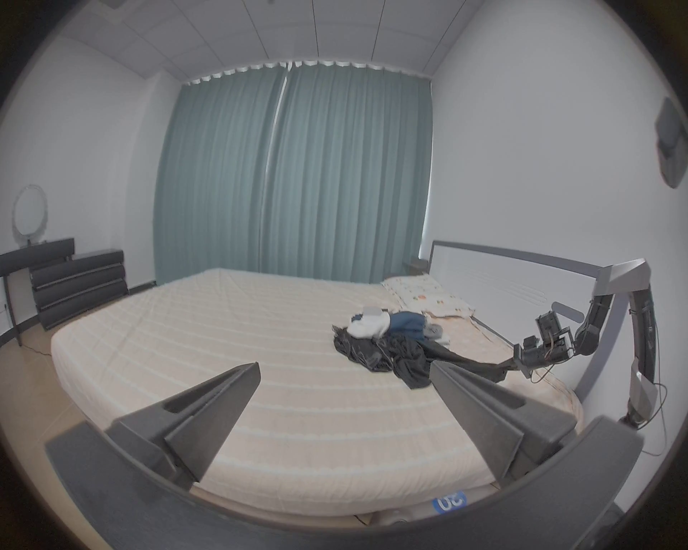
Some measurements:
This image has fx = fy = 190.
Measured from the camera, the surface at (279, 150) is 1.65 m away.
The scene depth at the surface at (312, 411) is 0.38 m.
Measured in 3D, the distance from the surface at (360, 266) to the surface at (262, 244) is 1.06 m.
